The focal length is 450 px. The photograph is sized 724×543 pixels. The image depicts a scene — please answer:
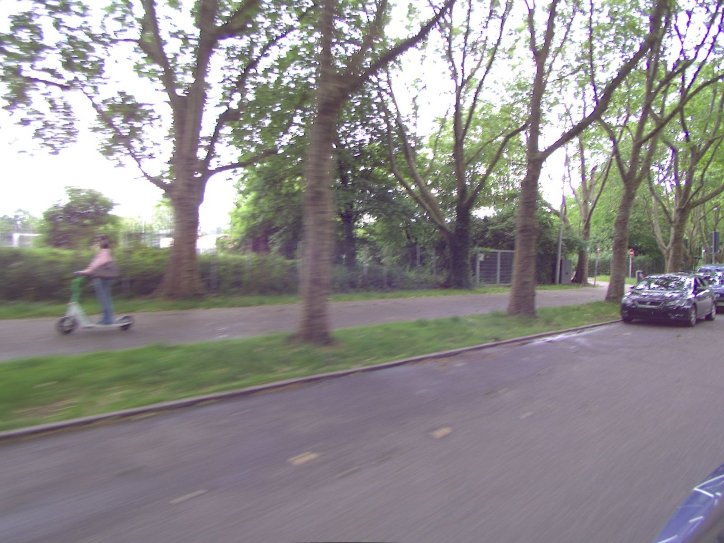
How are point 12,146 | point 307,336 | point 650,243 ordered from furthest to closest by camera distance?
point 650,243
point 12,146
point 307,336

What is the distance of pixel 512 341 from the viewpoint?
31.2 feet

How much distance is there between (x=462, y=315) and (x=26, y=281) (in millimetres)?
12285

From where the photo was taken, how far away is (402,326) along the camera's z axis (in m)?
10.3

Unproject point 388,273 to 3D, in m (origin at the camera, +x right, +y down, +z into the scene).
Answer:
(1.29, 0.08, 22.41)

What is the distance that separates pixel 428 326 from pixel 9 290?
1137cm

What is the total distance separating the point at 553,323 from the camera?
11.5 m

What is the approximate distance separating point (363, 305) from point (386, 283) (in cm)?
655

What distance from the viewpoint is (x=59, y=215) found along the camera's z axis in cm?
2114

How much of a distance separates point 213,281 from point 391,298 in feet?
21.6

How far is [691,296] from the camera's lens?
498 inches

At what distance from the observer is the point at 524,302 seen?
1276 centimetres

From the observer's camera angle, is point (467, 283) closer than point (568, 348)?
No

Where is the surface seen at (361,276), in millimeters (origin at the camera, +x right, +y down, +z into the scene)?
(-33, 196, 19510)

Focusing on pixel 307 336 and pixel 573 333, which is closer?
pixel 307 336

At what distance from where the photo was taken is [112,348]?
274 inches

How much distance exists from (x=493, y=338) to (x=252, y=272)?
9.50 m

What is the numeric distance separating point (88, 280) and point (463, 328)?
7.81 metres

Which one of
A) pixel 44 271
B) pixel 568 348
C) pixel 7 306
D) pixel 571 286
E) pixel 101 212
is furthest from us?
pixel 571 286

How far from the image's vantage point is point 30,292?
12362mm

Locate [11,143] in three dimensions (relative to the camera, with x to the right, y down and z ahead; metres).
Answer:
(-13.62, -4.80, 17.01)

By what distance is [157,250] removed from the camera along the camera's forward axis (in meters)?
13.8
